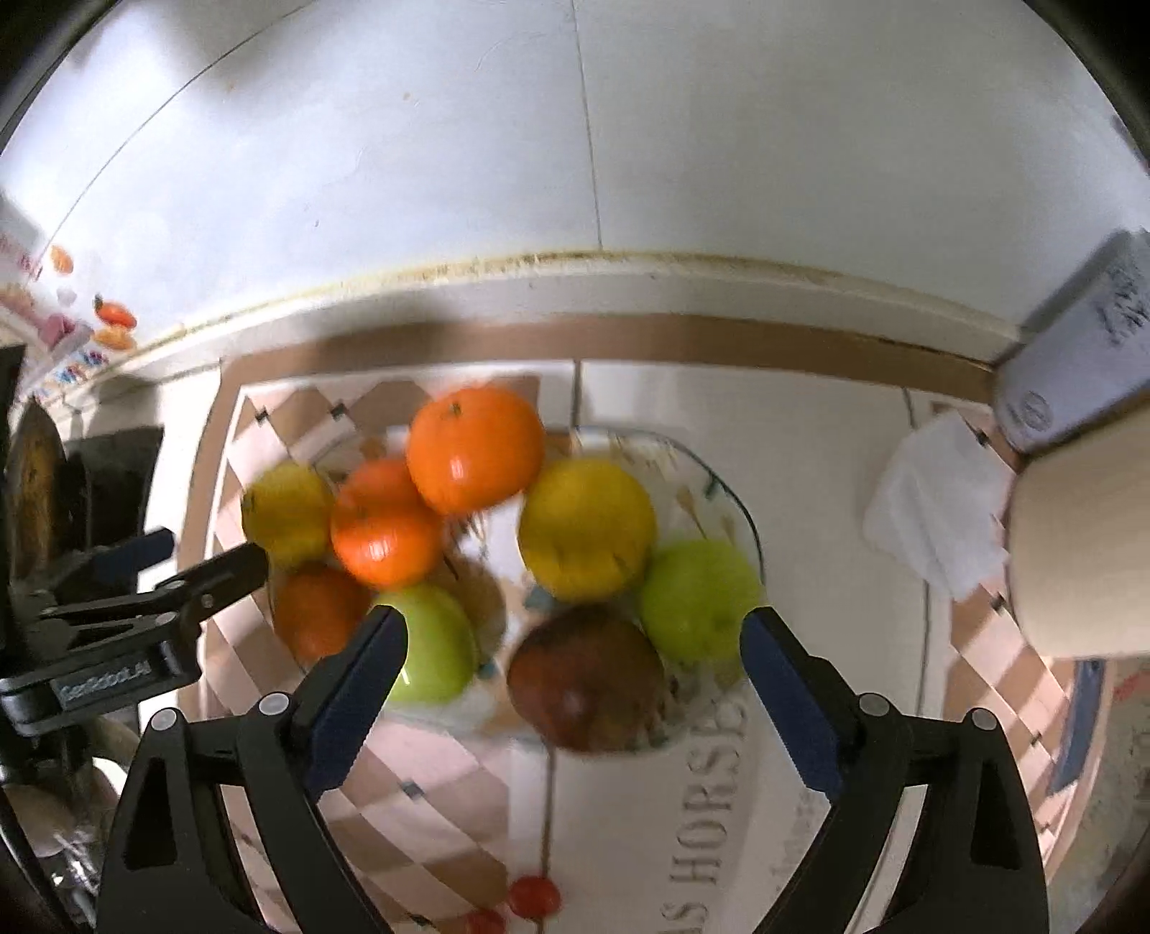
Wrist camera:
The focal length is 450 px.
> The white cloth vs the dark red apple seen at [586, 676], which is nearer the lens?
the dark red apple
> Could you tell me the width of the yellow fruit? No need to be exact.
roughly 6 cm
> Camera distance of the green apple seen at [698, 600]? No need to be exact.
roughly 16 cm
